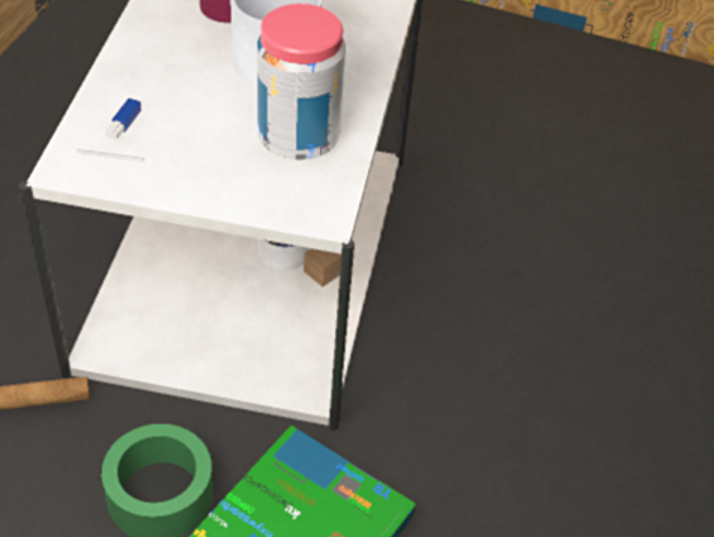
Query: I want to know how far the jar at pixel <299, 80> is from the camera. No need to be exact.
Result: Its depth is about 3 feet.
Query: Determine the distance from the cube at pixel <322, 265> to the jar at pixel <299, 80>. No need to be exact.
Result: That's roughly 1 foot.
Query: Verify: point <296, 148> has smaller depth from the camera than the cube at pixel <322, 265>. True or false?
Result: true
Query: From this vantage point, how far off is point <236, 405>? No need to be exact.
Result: It's roughly 4 feet from the lens.
